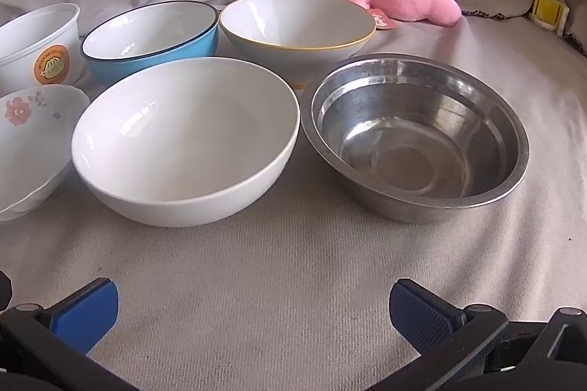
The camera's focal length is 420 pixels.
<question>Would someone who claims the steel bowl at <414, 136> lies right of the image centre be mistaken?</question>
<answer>no</answer>
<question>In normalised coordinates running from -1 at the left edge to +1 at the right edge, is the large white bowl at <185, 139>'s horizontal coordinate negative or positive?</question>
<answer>negative</answer>
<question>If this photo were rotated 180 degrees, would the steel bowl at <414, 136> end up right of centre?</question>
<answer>no</answer>
